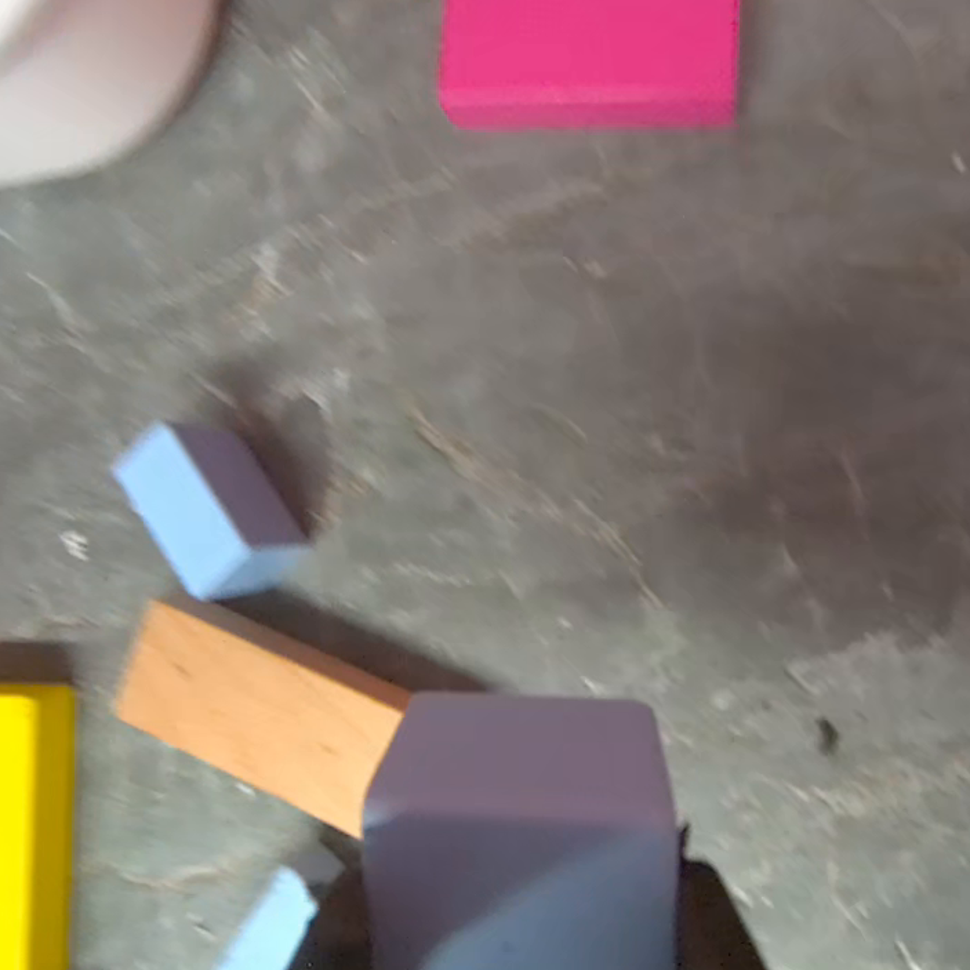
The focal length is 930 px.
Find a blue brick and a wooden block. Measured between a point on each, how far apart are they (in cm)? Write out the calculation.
Blue brick: at (192, 476), depth ≈ 18.0 cm
Wooden block: at (238, 694), depth ≈ 18.8 cm
Gap in the image plane ≈ 4.2 cm
Depth gap = 18.8 − 18.0 = 0.8 cm
Total distance = √(gap in the image plane² + depth gap²) = √(4.2² + 0.8²) = 4.3 cm
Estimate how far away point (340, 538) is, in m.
0.20
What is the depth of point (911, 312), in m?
0.18
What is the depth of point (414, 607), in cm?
19.7
